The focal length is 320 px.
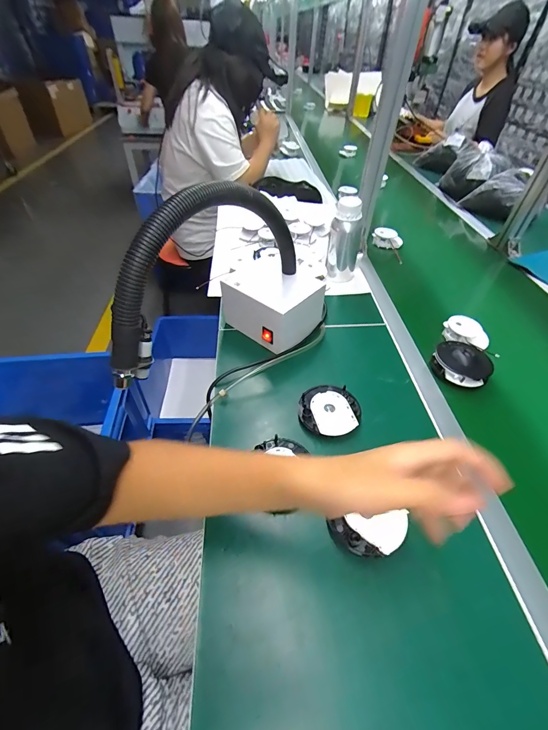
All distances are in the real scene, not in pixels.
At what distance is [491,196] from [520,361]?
0.64 m

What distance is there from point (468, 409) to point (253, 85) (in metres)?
1.18

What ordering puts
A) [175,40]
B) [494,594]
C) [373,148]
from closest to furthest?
[494,594] < [373,148] < [175,40]

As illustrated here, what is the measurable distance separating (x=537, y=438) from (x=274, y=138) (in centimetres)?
123.6

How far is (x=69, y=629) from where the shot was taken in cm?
40.2

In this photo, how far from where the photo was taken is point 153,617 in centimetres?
46.3

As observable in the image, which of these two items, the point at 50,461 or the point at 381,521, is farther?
the point at 381,521

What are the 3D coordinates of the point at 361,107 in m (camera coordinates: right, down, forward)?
(0.598, -1.768, 2.187)

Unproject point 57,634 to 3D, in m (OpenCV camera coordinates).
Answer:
(-0.264, 0.327, 0.395)

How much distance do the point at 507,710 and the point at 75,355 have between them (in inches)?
37.38

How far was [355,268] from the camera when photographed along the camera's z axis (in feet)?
2.60

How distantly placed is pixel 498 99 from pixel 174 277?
1816mm

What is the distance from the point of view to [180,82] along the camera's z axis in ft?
3.13

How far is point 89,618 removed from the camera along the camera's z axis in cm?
41.9

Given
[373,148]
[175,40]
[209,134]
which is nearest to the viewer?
[373,148]

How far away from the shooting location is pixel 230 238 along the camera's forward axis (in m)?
0.90

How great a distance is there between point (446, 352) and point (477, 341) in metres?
0.10

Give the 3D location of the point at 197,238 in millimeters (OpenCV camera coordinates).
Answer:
(-297, -495, 1251)

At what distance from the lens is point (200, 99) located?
96.1 centimetres

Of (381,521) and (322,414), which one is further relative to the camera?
(322,414)

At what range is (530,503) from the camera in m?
0.75

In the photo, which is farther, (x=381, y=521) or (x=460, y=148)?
(x=460, y=148)

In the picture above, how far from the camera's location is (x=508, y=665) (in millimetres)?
330
